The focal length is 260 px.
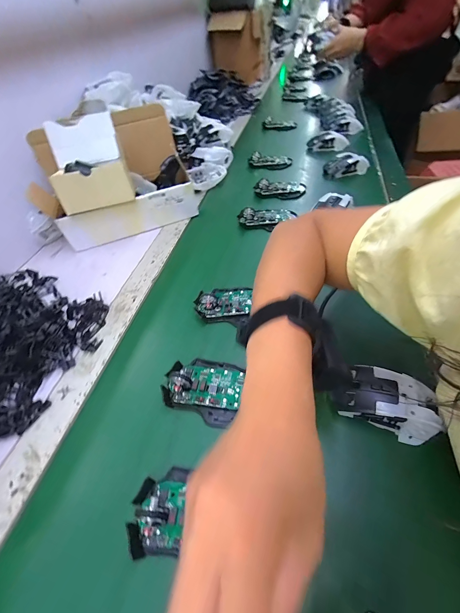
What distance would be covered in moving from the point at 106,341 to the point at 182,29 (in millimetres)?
1474

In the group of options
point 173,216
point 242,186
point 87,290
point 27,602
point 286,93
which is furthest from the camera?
point 286,93

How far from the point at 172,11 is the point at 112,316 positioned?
140.7cm

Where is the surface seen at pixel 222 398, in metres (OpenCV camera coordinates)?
(-0.009, 0.105, 0.299)

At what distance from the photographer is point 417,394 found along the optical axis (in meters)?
0.265

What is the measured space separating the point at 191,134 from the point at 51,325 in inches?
24.34

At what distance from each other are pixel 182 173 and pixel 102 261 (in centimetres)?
24.0

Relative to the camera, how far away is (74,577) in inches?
13.35

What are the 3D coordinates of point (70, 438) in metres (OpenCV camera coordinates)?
(-0.274, 0.228, 0.453)

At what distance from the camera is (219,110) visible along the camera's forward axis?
1.069 metres

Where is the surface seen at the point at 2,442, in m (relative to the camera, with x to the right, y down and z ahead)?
(-0.263, 0.158, 0.305)

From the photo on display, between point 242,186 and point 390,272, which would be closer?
point 390,272

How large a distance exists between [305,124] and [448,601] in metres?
1.150

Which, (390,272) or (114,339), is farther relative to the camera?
(114,339)

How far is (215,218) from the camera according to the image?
29.80 inches

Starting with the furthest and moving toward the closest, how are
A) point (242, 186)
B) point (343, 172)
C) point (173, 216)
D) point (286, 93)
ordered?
1. point (286, 93)
2. point (242, 186)
3. point (343, 172)
4. point (173, 216)

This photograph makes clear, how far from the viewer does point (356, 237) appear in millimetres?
240

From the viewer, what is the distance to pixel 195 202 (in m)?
0.566

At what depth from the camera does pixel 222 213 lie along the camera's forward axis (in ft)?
2.466

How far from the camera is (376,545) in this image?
236 mm

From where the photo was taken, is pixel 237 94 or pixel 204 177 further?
pixel 237 94

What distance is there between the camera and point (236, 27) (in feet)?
4.212

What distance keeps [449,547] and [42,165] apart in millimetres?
797
